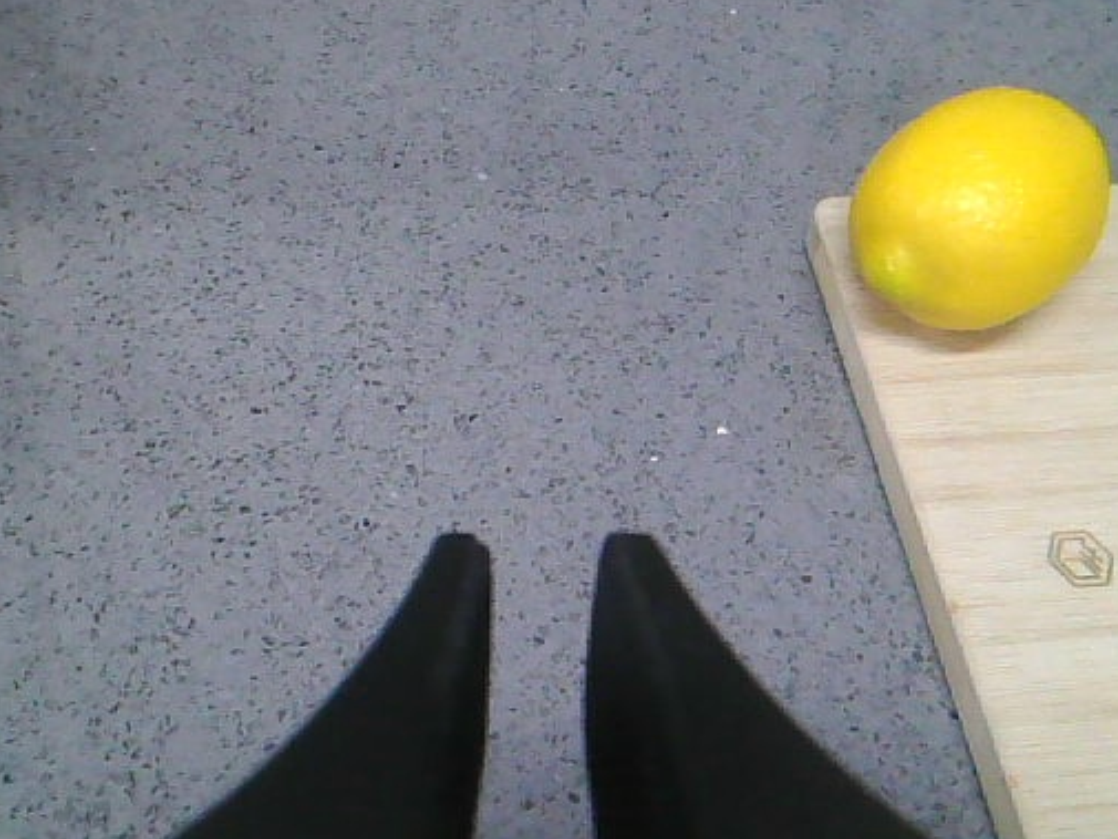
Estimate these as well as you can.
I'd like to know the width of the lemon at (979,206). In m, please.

0.077m, roughly.

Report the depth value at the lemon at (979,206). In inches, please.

11.8in.

